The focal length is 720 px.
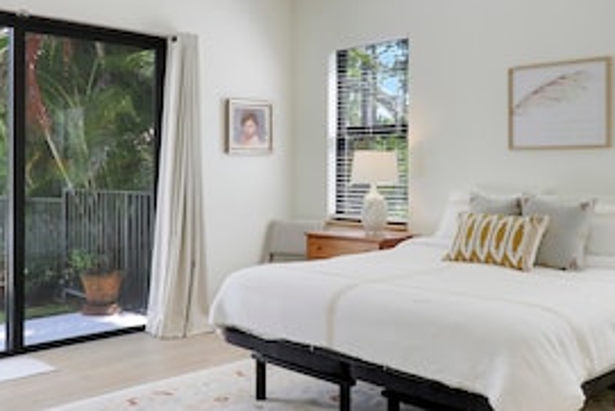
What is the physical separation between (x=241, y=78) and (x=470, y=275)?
10.1ft

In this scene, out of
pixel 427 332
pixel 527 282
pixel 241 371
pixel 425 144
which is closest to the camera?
pixel 427 332

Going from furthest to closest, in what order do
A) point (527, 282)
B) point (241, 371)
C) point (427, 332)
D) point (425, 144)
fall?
1. point (425, 144)
2. point (241, 371)
3. point (527, 282)
4. point (427, 332)

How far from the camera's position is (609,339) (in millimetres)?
2920

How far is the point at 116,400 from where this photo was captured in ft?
12.9

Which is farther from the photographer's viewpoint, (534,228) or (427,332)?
(534,228)

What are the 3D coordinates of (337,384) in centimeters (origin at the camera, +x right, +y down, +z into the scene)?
(16, 90, 366)

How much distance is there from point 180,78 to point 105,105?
1.87ft

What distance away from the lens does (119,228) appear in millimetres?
5407

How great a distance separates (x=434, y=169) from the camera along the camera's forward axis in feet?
17.2

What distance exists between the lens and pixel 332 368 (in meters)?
3.30

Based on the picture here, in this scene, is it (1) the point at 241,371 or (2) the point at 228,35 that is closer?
(1) the point at 241,371

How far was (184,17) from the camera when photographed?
553 cm

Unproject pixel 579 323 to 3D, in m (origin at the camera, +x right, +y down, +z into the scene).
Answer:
(1.09, 0.47, 2.81)

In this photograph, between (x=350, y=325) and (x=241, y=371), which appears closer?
(x=350, y=325)

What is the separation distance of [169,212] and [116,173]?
1.54 ft

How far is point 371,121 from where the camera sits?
5805 mm

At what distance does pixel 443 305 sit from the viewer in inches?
114

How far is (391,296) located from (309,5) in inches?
148

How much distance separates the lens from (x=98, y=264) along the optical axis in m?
5.33

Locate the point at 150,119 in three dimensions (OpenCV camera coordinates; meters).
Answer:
(-1.18, -0.67, 5.53)

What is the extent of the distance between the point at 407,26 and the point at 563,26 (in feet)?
4.28

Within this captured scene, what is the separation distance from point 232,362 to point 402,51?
2.66 metres
